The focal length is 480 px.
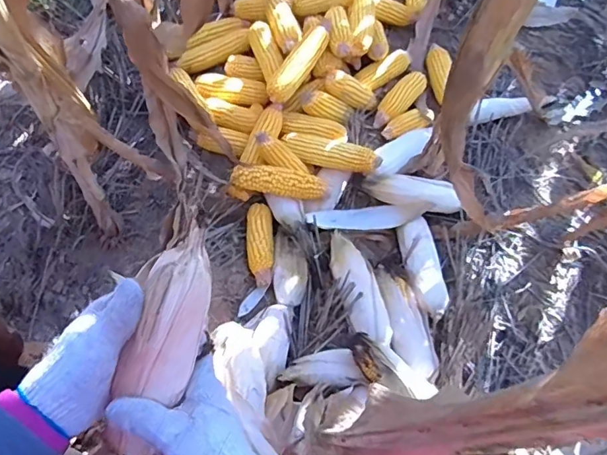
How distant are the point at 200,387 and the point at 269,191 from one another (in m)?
0.552

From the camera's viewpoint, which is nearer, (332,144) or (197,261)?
(197,261)

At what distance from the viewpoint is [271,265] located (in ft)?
2.978

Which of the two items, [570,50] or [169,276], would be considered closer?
[169,276]

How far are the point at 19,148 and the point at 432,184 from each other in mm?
809

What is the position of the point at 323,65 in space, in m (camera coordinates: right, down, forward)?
(0.041, -0.347, 1.034)

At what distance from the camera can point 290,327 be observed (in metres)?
0.857

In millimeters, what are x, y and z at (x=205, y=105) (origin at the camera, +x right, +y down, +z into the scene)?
(-201, -248, 962)

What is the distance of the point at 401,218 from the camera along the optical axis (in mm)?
934

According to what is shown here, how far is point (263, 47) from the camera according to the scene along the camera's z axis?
40.18 inches

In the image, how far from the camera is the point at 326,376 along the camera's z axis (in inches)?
29.82

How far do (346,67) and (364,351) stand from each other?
671mm

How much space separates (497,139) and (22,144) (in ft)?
3.169

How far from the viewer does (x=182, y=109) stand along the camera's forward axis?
802mm

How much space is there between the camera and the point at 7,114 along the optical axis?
958 mm

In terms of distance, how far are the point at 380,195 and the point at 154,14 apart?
0.516 metres

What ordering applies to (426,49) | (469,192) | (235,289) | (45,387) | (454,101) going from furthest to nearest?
(426,49) → (235,289) → (469,192) → (454,101) → (45,387)

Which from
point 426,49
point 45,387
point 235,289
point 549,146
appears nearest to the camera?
point 45,387

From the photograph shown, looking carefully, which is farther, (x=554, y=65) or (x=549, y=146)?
(x=554, y=65)

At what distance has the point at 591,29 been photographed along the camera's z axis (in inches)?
48.23

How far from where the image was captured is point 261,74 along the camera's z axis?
105.6cm

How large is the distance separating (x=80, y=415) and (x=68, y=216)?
0.595 metres

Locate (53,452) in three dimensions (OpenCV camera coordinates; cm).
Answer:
(-19.8, 17.8, 36.1)
